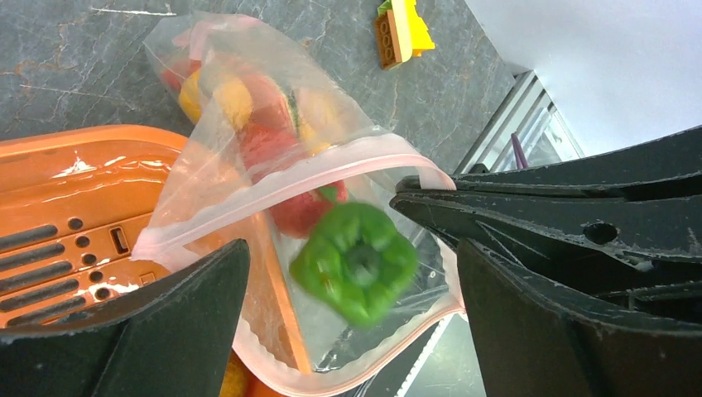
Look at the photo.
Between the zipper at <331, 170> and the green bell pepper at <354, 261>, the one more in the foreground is the zipper.
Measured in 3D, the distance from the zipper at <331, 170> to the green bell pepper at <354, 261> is 9.2 cm.
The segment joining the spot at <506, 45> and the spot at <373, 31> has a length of 26.2 cm.
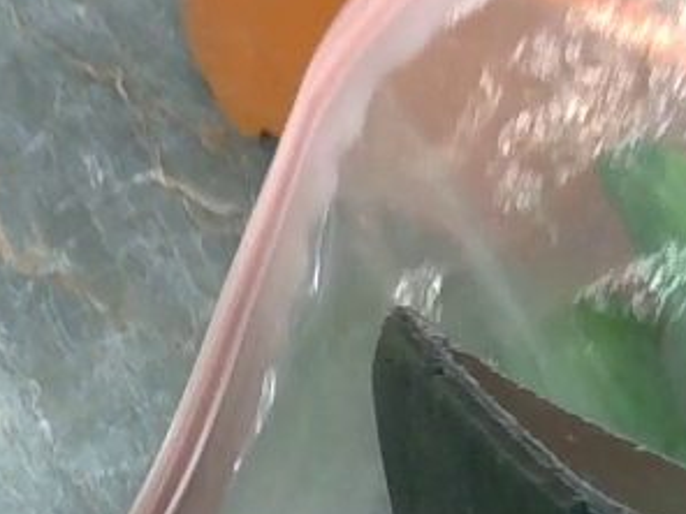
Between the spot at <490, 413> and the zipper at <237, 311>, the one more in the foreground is the spot at <490, 413>.
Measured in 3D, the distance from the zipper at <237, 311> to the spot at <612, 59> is 9.1 cm.
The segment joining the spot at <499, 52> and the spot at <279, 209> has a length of 5.5 cm.
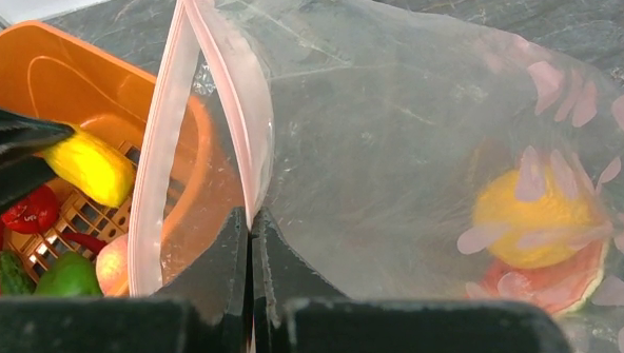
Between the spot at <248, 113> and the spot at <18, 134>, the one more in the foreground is the spot at <248, 113>.
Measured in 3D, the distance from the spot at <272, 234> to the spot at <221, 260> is 2.2 cm.
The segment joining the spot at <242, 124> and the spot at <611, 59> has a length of 39.4 cm.
